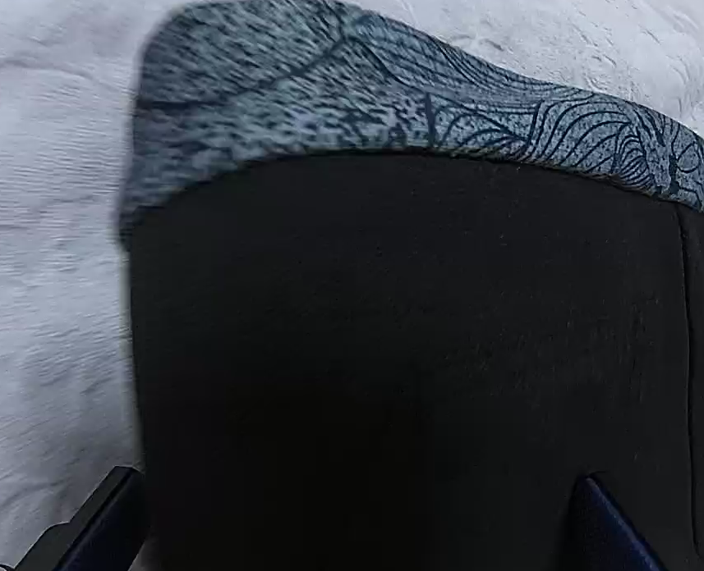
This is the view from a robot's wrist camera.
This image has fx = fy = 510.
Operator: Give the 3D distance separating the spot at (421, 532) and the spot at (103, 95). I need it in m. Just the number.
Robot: 0.134
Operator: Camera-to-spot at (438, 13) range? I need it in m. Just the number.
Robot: 0.166
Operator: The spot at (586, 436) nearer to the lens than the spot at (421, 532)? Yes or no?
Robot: no
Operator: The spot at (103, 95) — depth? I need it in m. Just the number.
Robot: 0.119
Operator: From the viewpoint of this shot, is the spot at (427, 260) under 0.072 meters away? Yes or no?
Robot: no
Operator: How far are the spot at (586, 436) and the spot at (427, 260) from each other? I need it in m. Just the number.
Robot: 0.062
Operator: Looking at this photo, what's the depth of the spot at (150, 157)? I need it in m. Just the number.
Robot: 0.103
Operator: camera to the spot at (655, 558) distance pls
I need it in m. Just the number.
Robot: 0.069
